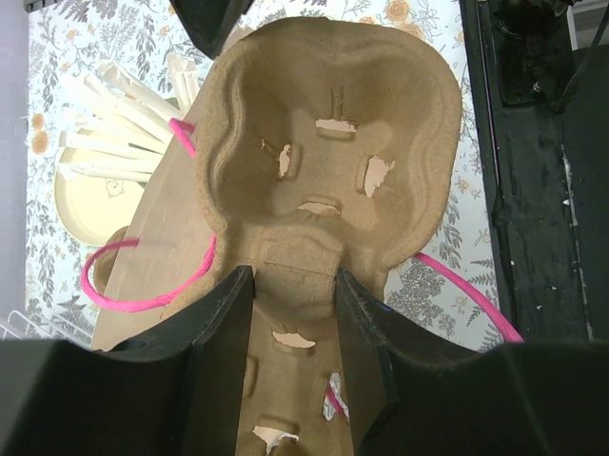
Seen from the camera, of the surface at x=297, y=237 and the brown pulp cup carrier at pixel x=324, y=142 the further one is the brown pulp cup carrier at pixel x=324, y=142.
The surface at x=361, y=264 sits 145 mm from the camera.
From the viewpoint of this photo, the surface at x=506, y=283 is 394 mm away.
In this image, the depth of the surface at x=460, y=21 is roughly 432 mm.
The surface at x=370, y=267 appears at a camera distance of 144 mm.
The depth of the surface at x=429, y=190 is 137 mm.
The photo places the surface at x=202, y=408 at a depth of 69 mm.
